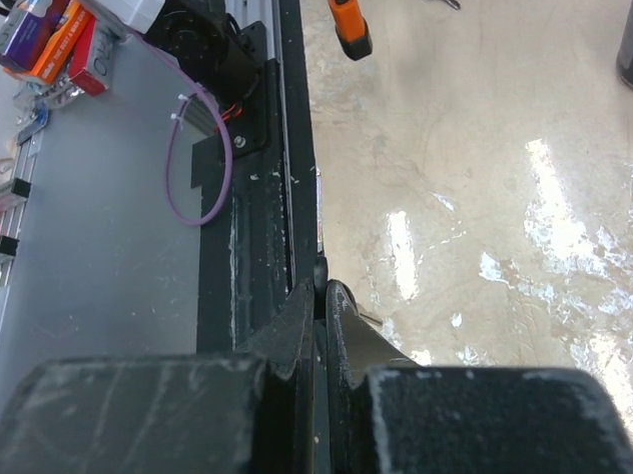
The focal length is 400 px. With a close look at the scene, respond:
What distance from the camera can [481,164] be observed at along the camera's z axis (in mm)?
329

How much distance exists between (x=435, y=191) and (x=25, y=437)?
0.340 meters

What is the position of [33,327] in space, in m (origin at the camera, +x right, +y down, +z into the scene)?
(-0.398, 0.128, 0.555)

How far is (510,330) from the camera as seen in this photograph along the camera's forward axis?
0.280 m

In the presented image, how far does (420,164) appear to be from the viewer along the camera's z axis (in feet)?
1.170

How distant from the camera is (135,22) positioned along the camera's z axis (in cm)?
36.6

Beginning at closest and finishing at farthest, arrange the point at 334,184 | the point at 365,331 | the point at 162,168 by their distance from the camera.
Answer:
the point at 365,331, the point at 334,184, the point at 162,168

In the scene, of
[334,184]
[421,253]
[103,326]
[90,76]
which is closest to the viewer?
[421,253]

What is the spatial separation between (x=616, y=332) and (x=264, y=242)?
302mm

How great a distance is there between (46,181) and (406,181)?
2.036ft

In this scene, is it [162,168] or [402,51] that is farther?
[162,168]

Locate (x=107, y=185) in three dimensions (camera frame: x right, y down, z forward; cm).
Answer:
(-30.3, -7.5, 57.6)

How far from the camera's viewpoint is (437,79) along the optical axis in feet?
1.233

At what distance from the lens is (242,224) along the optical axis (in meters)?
0.430

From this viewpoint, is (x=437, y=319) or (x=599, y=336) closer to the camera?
(x=599, y=336)

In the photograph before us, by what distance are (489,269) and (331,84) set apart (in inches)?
10.52

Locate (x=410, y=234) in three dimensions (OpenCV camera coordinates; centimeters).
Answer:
(8.1, -0.2, 34.0)

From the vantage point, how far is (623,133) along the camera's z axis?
28.4 centimetres

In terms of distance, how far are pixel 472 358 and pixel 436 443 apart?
28.8cm

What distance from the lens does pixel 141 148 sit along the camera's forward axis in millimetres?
564

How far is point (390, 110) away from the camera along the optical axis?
391 millimetres

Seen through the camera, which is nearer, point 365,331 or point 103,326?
point 365,331

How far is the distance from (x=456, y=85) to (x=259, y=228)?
238 mm
